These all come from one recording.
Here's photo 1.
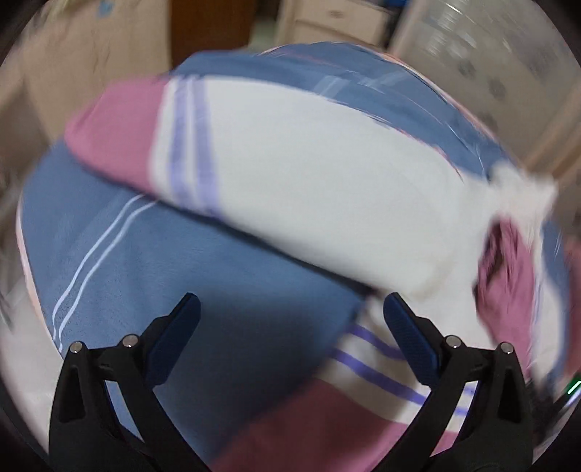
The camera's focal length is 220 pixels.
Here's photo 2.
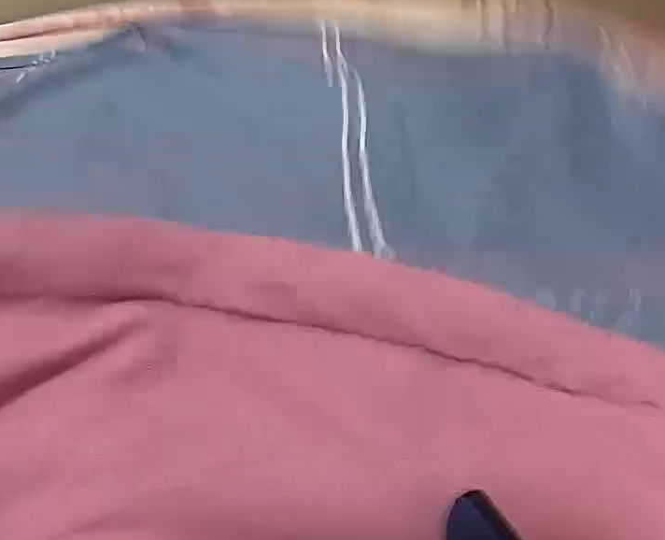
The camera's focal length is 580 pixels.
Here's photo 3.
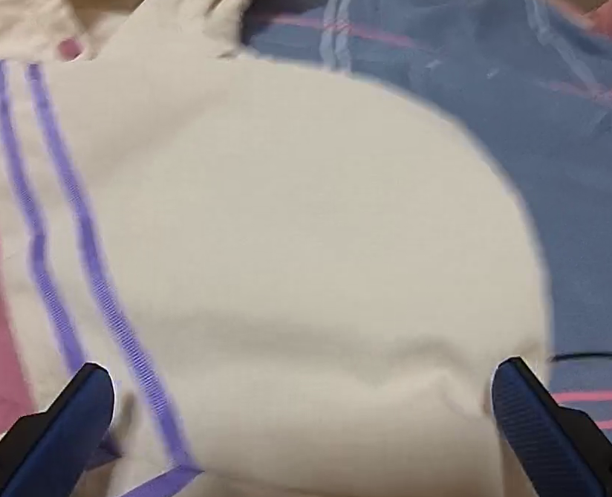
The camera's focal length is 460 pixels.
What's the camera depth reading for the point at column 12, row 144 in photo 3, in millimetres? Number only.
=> 172
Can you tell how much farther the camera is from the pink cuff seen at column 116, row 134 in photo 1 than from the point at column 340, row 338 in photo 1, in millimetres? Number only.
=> 30
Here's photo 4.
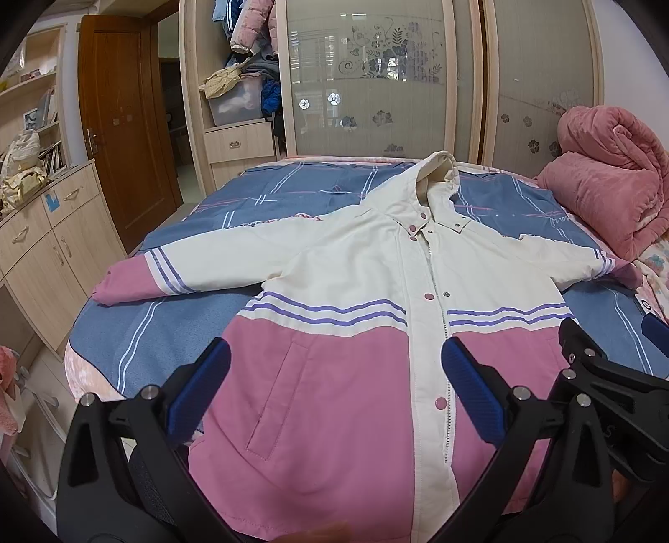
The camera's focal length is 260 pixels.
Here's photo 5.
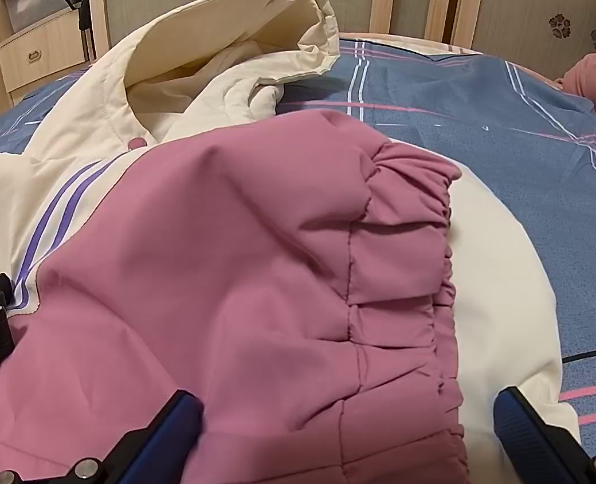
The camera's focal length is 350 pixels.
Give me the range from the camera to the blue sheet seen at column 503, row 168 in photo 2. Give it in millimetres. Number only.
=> 430
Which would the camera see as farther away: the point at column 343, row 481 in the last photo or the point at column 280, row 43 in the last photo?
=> point at column 280, row 43 in the last photo
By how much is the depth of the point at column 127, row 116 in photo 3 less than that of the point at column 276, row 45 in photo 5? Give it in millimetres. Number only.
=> 214
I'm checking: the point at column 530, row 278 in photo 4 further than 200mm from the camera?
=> Yes
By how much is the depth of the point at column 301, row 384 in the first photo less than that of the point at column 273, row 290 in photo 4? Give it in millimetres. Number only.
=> 228
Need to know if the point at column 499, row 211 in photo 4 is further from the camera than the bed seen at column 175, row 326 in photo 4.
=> Yes
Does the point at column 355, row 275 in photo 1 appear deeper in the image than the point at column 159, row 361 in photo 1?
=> Yes
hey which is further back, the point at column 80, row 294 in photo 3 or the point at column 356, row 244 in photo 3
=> point at column 356, row 244 in photo 3
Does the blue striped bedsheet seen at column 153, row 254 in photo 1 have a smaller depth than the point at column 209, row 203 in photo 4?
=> Yes
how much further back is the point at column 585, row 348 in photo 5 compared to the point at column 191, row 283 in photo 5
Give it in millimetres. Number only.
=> 26
